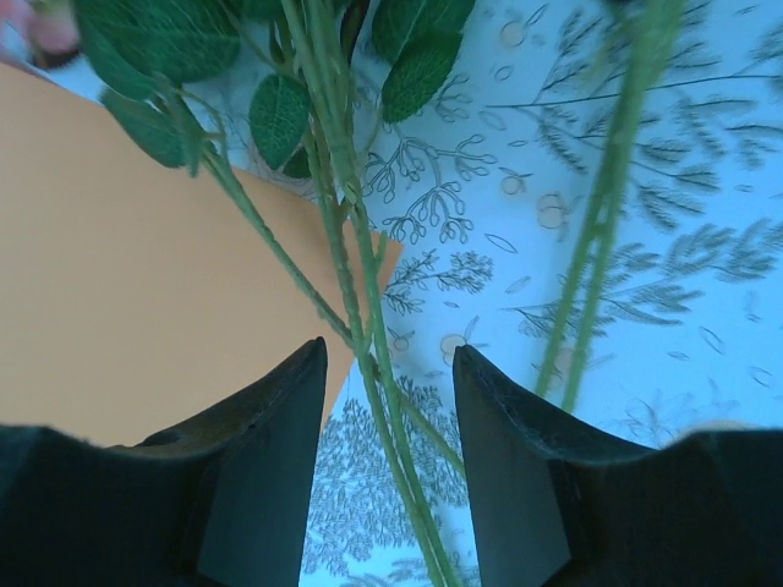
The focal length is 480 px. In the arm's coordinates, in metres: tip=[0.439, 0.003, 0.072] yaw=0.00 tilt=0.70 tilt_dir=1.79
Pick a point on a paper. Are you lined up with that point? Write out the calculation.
Paper: pixel (148, 305)
Spot straight below the gripper: (415, 311)
Gap right in the picture ≈ -0.126 m
Gap up in the picture ≈ -0.001 m
Picture right, in the arm's axes = (cos(yaw), sin(yaw)) = (cos(0.00), sin(0.00)) = (1.000, 0.000)
Picture up, in the arm's axes = (-sin(yaw), cos(yaw)) = (0.000, 1.000)
Move = gap right × picture right + gap up × picture up = -0.126 × (1.000, 0.000) + (-0.001) × (0.000, 1.000) = (-0.126, -0.001) m
New position = tip + move = (0.439, 0.003) + (-0.126, -0.001) = (0.313, 0.002) m
Length of the move = √((-0.126)² + (-0.001)²) = 0.126 m
Lined up (within 0.02 m)? 0.126 ≥ 0.02, so no
